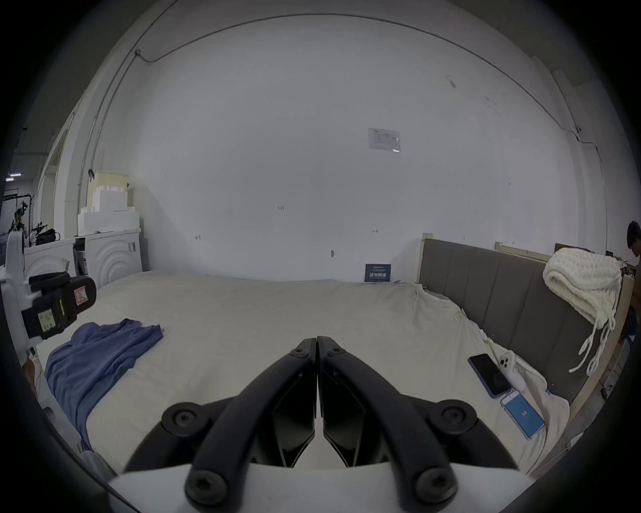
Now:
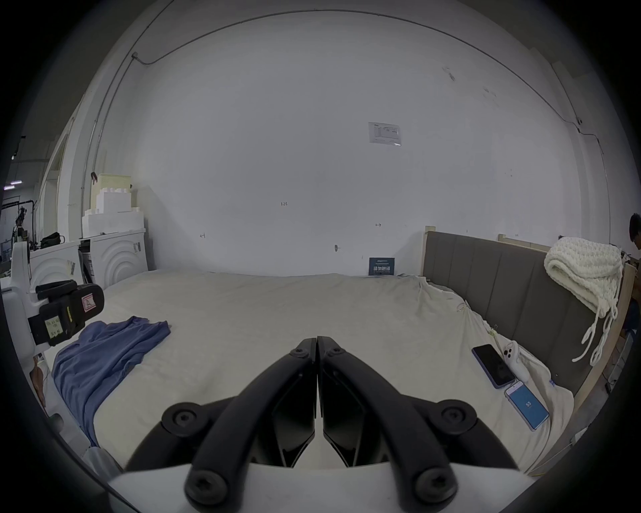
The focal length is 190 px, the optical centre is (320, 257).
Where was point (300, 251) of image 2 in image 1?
[296, 256]
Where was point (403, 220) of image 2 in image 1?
[400, 226]
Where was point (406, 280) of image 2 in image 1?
[402, 287]
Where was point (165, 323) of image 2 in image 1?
[158, 327]
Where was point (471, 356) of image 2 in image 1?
[467, 365]
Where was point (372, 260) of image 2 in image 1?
[368, 266]
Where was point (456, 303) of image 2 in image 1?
[453, 311]
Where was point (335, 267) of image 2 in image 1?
[330, 273]
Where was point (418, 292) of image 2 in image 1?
[415, 299]
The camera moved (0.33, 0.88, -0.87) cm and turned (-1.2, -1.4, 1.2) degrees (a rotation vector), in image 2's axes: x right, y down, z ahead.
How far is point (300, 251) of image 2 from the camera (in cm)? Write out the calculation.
Same point in image 1: (296, 256)
Lens distortion: small
Corrected for the turn = (296, 256) rotated by (1.2, 1.4, -1.2) degrees = (301, 252)
Disparity in x = 301 - 300 = 1 px, too small to triangulate
Estimated depth ≈ 123.0 cm
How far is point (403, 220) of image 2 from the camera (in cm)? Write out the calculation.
Same point in image 1: (400, 226)
Lens distortion: small
Corrected for the turn = (400, 226) rotated by (1.2, 1.4, -1.2) degrees = (405, 220)
Disparity in x = 405 - 403 = 2 px, too small to triangulate
Estimated depth ≈ 116.6 cm
